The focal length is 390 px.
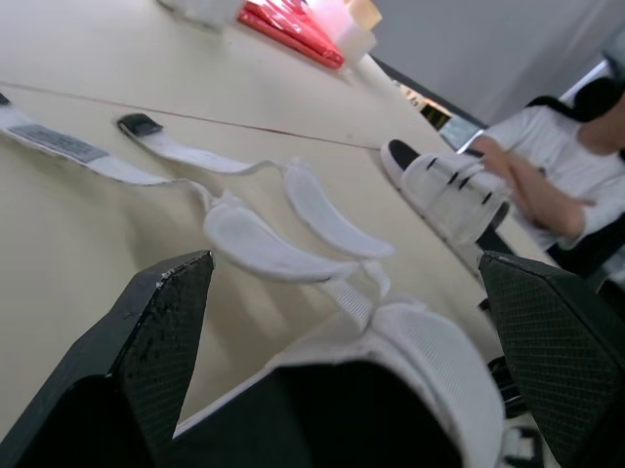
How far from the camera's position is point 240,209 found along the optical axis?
176 millimetres

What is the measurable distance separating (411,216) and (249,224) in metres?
0.235

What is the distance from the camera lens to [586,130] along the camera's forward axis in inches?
43.07

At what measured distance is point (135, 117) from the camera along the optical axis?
0.216m

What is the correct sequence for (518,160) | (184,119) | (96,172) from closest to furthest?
(96,172) < (184,119) < (518,160)

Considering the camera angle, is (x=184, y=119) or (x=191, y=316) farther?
(x=184, y=119)

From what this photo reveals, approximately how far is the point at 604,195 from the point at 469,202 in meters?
0.982

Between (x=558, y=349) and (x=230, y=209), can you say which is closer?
(x=558, y=349)

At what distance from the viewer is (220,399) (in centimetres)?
12.0

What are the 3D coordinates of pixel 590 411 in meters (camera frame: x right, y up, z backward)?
(0.046, -0.029, -0.063)

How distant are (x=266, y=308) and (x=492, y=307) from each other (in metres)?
0.097

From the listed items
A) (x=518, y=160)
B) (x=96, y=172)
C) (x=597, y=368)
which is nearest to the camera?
(x=597, y=368)

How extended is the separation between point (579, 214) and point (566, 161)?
18.2 centimetres

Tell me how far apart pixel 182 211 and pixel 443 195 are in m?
0.254

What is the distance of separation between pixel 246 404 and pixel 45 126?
0.155 m

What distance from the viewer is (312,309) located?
0.585 ft

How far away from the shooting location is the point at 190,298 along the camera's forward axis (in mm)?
85

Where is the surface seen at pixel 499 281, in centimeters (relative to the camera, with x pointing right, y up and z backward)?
(4.6, -1.2, -9.3)

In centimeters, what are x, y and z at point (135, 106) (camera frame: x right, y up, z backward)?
(-10.5, 7.6, -22.7)

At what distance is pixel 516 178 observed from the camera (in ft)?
3.477

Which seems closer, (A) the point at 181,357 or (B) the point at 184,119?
(A) the point at 181,357

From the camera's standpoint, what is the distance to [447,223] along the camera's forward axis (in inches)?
14.13

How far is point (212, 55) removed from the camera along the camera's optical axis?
1.114 feet
